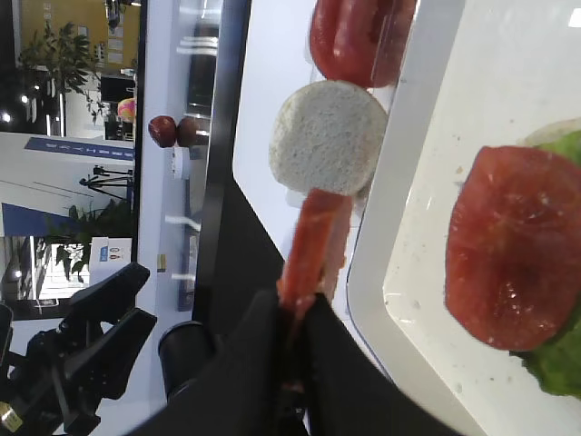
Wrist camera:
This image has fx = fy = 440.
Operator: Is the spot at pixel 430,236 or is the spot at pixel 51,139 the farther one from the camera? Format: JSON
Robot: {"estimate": "spot at pixel 51,139"}
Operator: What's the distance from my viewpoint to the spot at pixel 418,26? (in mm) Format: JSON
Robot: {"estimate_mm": 253}
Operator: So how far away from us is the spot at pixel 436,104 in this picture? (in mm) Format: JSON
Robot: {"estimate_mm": 270}
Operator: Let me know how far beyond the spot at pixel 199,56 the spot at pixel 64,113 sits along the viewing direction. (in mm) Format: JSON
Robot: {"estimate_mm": 4276}
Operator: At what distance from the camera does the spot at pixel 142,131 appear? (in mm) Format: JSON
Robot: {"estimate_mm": 1559}
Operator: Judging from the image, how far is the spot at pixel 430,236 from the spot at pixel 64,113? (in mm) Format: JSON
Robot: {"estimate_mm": 5940}
